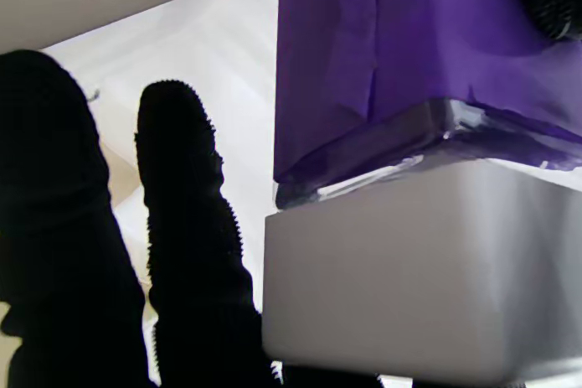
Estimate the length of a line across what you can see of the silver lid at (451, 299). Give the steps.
Actual size ≈ 3.0 cm
Edge pixels: (429, 170), (466, 385)
Size in pixels = √((466 − 429)² + (385 − 170)²) = 218 px
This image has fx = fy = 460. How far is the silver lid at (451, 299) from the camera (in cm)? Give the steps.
Distance = focal length × actual size / size in pixels = 460 × 3.0 / 218 = 6.3 cm
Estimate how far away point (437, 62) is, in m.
0.08
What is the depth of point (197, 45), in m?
0.59
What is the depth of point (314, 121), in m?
0.10
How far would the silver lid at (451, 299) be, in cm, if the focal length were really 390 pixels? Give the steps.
Distance = focal length × actual size / size in pixels = 390 × 3.0 / 218 = 5.4 cm
